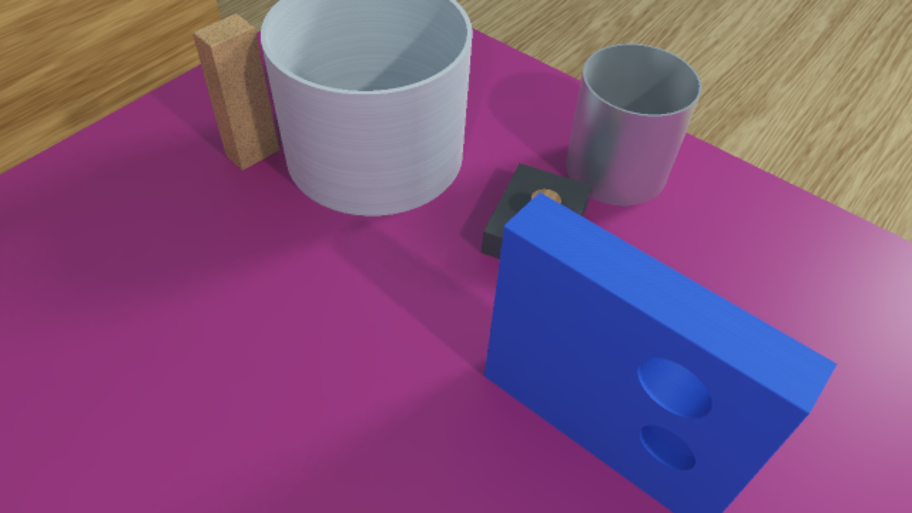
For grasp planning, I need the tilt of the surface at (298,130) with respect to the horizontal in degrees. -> 89°.
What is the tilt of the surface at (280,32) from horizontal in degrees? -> 89°.
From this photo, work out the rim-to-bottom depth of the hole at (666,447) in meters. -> 0.01 m.
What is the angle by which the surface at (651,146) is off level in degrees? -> 89°.
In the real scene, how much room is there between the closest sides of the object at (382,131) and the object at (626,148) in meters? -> 0.08 m.
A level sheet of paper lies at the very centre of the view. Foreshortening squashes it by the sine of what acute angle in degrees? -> 50°.
